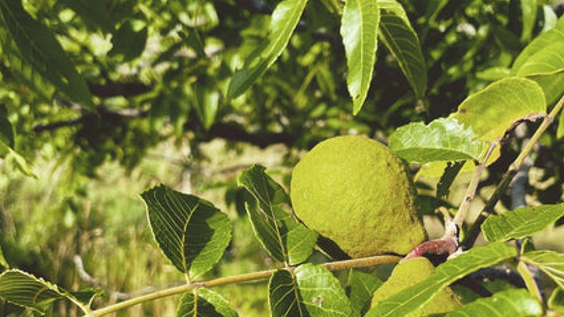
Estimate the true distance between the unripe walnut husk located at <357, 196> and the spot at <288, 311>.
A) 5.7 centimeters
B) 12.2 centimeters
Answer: A)
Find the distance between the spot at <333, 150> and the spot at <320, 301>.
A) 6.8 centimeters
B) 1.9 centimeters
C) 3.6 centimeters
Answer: A)
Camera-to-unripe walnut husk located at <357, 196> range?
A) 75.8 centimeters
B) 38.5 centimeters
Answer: B)
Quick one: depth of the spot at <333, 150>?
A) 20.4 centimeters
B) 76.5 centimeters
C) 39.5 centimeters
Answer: C)
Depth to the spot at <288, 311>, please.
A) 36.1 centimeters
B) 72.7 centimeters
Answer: A)
